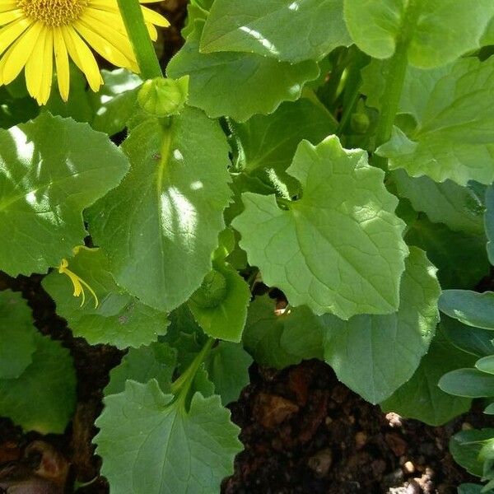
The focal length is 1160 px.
Q: Quick one: depth of the green stem seen at (x=191, y=370)?
A: 40.4 centimetres
Q: What is the depth value of point (x=97, y=228)?
A: 36.3 centimetres
Q: I'd like the distance from the camera to the yellow petal seen at (x=35, y=67).
A: 39.3 centimetres
Q: From this vantage point, how far off is the midrib of leaf seen at (x=161, y=177)?
A: 36.2 centimetres
Q: What's the z-distance of the yellow ray floret seen at (x=77, y=283) from the camera?
A: 38.5 centimetres
Q: Where along the depth axis is the green flower bud seen at (x=164, y=96), counting from the camera?
A: 34.2 centimetres
